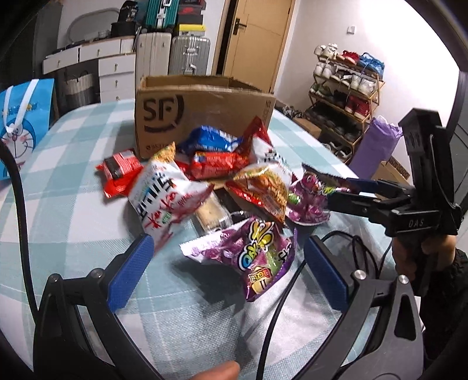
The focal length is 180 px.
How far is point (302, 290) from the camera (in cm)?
18.2
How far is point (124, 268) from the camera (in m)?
0.066
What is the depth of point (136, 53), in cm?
132.2
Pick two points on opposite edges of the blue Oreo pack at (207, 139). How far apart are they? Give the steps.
True size ≈ 8.7 cm
Edges: (183, 142), (234, 137)
Apparent size = √((234 - 183)² + (142 - 137)²) = 51 px
